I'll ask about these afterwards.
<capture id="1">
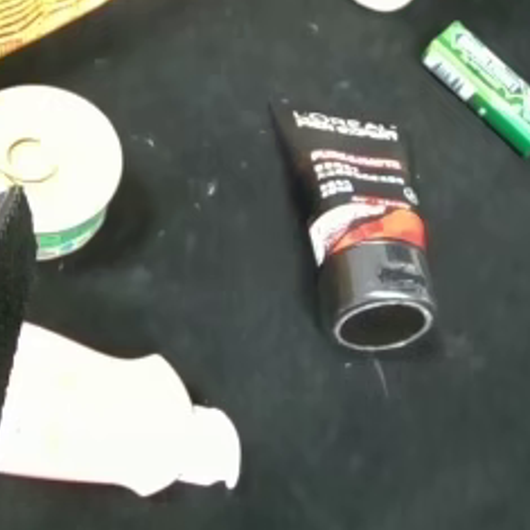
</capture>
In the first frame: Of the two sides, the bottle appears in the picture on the left.
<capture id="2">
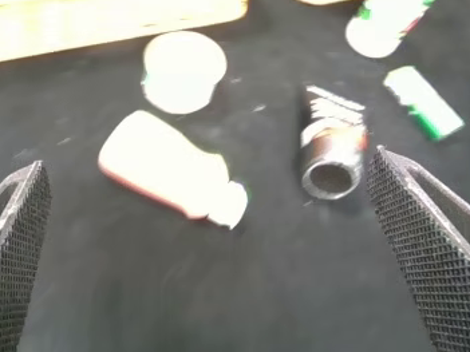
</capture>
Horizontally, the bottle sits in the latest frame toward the left.
